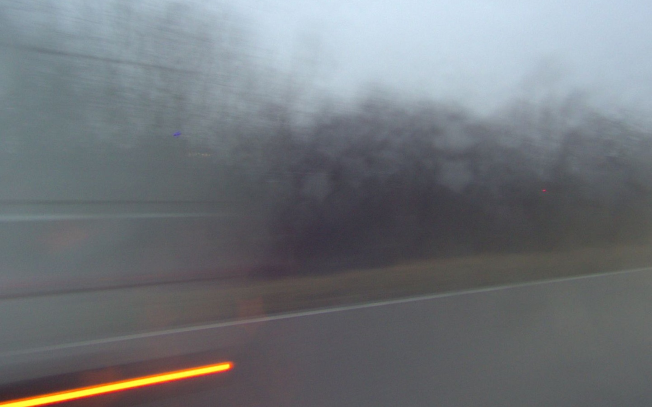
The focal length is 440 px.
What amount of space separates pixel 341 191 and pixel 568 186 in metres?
19.1

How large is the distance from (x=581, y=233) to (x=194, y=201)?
1781 cm

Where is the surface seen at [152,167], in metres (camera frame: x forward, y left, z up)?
(2.07, 0.81, 0.16)

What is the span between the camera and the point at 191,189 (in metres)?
2.14

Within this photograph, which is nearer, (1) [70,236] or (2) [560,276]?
(1) [70,236]

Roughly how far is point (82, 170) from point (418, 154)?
12437mm

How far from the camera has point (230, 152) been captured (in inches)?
88.7

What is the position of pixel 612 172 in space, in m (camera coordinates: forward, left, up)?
(19.35, -12.37, 1.32)

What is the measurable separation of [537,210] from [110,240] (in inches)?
639

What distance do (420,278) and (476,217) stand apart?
669cm

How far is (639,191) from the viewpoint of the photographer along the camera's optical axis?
19.6 meters

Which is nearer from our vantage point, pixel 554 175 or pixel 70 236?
pixel 70 236

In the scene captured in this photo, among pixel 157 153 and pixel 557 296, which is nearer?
pixel 157 153

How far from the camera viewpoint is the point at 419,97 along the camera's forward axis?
1340cm

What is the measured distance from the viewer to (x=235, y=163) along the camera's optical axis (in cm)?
228

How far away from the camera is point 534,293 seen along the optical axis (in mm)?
6984

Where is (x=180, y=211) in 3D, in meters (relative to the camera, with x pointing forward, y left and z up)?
(2.12, 0.70, -0.04)

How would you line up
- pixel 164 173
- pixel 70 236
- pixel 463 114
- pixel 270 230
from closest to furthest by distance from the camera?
pixel 70 236 → pixel 164 173 → pixel 270 230 → pixel 463 114

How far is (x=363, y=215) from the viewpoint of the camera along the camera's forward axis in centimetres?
263

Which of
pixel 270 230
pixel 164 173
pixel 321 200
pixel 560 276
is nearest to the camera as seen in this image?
pixel 164 173

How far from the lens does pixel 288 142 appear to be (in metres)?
2.46

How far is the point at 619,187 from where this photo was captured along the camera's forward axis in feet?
66.8

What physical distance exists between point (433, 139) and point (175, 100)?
12151 millimetres
